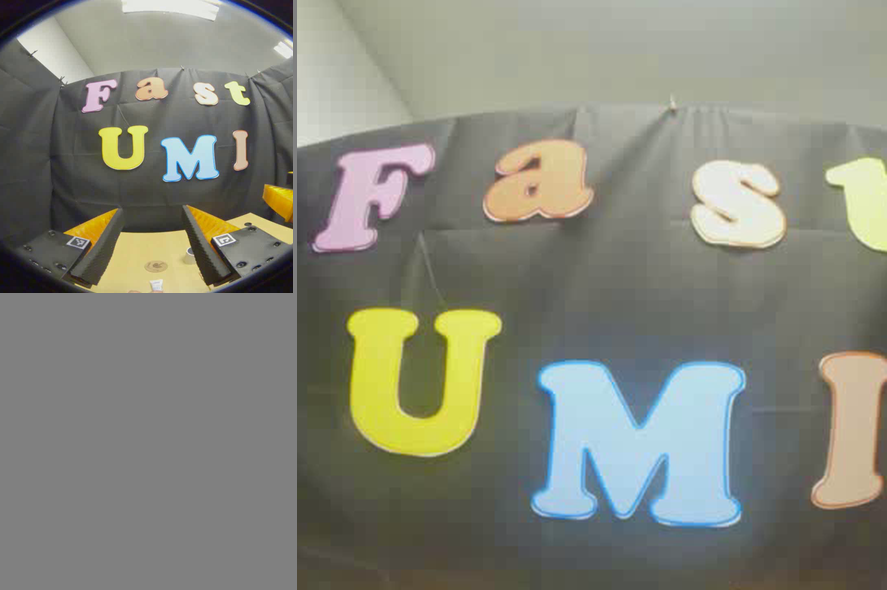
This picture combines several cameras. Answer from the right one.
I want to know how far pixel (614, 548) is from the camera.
67.3 cm
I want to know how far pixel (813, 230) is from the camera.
94.7 cm
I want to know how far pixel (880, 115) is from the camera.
217.7 cm
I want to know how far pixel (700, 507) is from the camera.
68.0 cm
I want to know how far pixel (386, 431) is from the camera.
78.3 cm
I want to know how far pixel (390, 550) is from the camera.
68.4 cm
